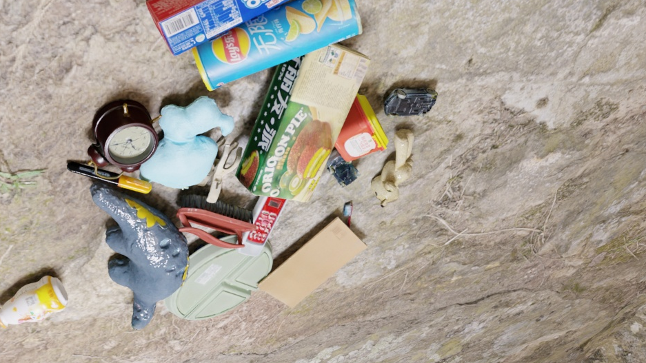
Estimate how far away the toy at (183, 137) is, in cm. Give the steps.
Edge pixels: (205, 96), (171, 188)
Actual span across the line of sight ≈ 14.3 cm
Apparent span = √((205 - 171)² + (188 - 96)²) = 98 px
Focal length ≈ 630 px
Distance from the camera = focal length · actual span / apparent span = 630 · 14.3 / 98 = 91.9 cm
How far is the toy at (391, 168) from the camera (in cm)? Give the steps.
Edge pixels: (413, 133), (380, 201)
Actual span across the line of sight ≈ 14.0 cm
Apparent span = √((413 - 380)² + (201 - 133)²) = 76 px
Distance from the camera = focal length · actual span / apparent span = 630 · 14.0 / 76 = 116.1 cm
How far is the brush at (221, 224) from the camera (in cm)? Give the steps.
Edge pixels: (178, 204), (255, 227)
Actual span across the line of sight ≈ 13.4 cm
Apparent span = √((255 - 178)² + (227 - 204)²) = 80 px
Distance from the camera = focal length · actual span / apparent span = 630 · 13.4 / 80 = 105.5 cm
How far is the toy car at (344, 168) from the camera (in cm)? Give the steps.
Edge pixels: (331, 153), (353, 181)
Actual span across the line of sight ≈ 6.3 cm
Apparent span = √((353 - 331)² + (181 - 153)²) = 36 px
Distance from the camera = focal length · actual span / apparent span = 630 · 6.3 / 36 = 110.2 cm
